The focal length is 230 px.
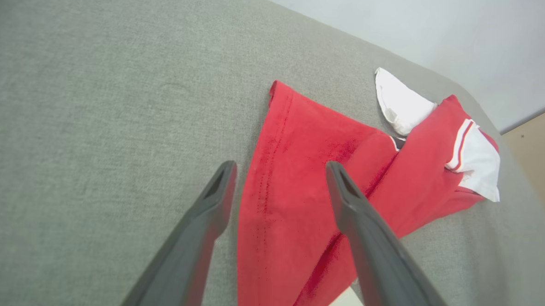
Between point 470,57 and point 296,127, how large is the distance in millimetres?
844

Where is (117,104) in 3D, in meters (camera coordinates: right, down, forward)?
(-0.112, -0.035, 0.161)

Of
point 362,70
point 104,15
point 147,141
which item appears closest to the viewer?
point 147,141

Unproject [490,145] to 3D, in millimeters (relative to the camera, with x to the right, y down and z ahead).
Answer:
(302, -11, 298)

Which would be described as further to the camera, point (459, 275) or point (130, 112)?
point (459, 275)

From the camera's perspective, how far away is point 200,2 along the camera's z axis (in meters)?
0.265

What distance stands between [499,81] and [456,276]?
37.50 inches

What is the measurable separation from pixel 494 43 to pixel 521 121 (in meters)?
0.655

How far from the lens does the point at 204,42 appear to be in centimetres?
22.6

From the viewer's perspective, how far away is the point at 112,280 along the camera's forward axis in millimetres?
120

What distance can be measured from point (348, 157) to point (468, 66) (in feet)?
2.732

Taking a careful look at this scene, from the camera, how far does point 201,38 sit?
227 millimetres

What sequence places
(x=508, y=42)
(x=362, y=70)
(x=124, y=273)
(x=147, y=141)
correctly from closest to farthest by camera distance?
(x=124, y=273)
(x=147, y=141)
(x=362, y=70)
(x=508, y=42)

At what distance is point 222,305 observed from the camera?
0.137 metres

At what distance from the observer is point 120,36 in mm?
191

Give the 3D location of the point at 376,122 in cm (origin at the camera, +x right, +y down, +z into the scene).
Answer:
(12.7, -3.7, 27.3)

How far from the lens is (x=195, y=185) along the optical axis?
157mm

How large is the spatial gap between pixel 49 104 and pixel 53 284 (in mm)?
112

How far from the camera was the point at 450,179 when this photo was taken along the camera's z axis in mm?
232

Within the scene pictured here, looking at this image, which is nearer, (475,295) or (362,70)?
(475,295)

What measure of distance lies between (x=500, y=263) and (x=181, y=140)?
400mm

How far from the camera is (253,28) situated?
27.5cm
